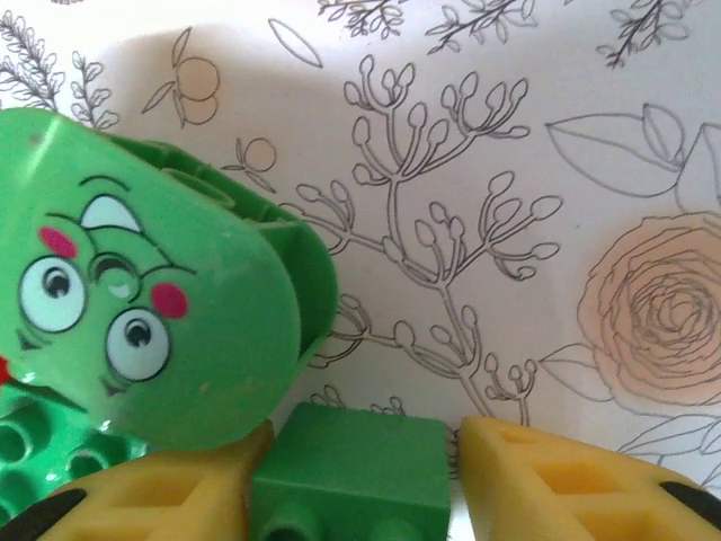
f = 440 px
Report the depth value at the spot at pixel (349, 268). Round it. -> Approximately 9 cm
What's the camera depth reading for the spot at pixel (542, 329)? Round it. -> Approximately 9 cm
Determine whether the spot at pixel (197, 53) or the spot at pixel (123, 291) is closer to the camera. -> The spot at pixel (123, 291)
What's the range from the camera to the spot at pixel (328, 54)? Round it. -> Approximately 9 cm
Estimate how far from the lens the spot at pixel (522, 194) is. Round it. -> Approximately 9 cm
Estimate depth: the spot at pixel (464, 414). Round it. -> Approximately 9 cm
